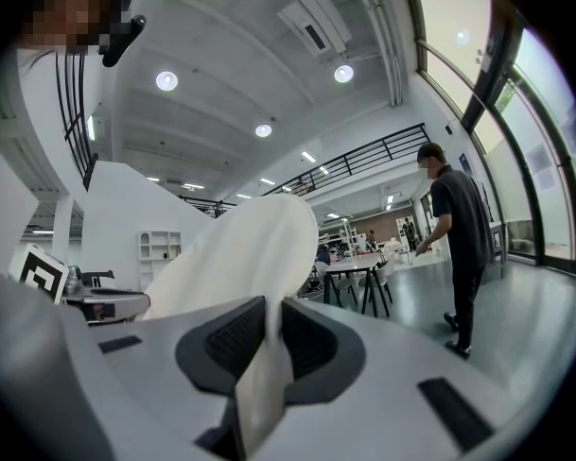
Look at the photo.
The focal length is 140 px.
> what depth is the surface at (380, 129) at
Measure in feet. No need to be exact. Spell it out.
Eleven feet.
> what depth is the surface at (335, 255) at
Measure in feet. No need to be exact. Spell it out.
Thirteen feet.
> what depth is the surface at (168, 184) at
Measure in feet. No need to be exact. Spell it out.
Eighteen feet.
